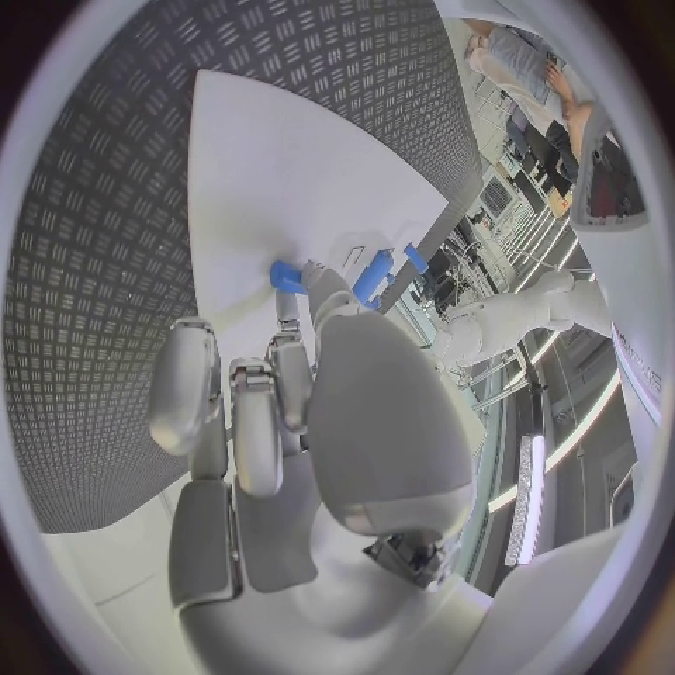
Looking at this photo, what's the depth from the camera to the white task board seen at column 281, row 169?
7.4 centimeters
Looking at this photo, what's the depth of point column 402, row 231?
22.3 centimeters
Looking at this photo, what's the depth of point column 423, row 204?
20.9 centimeters
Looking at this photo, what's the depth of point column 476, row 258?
61.4 centimeters
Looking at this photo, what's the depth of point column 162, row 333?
8.9 centimeters
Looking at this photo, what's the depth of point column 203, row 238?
7.1 centimeters
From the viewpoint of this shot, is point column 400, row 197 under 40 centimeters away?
yes
